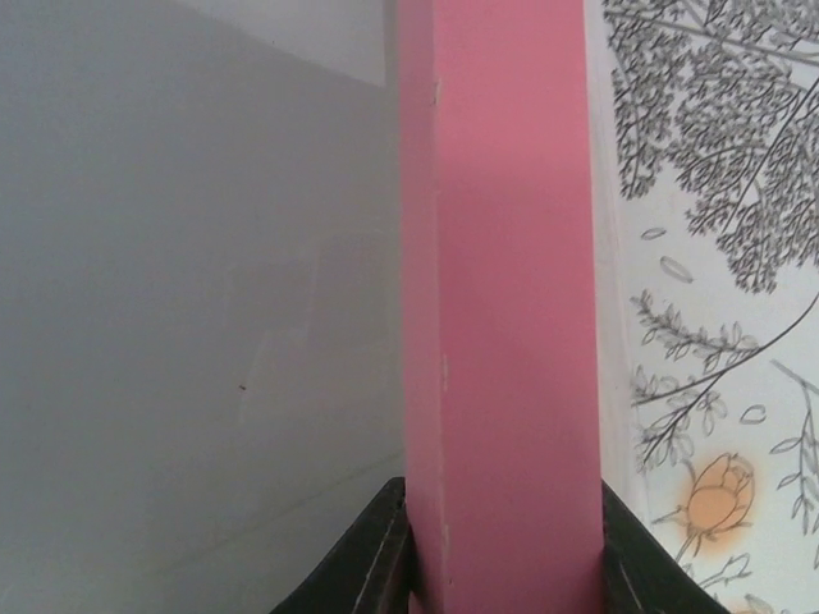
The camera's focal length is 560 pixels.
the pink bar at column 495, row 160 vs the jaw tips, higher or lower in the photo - higher
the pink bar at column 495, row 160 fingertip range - 58 mm
